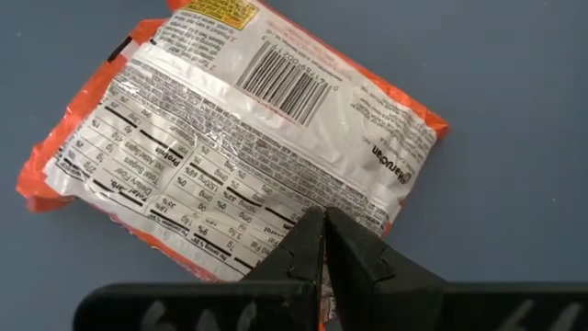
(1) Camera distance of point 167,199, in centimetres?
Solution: approx. 10.0 cm
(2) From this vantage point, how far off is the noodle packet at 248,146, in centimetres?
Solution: approx. 10.3 cm
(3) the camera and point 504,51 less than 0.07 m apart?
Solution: no
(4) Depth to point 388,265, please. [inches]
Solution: approx. 2.5 in
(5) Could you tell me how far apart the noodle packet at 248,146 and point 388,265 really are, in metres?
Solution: approx. 0.060 m
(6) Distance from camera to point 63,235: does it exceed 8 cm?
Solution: yes
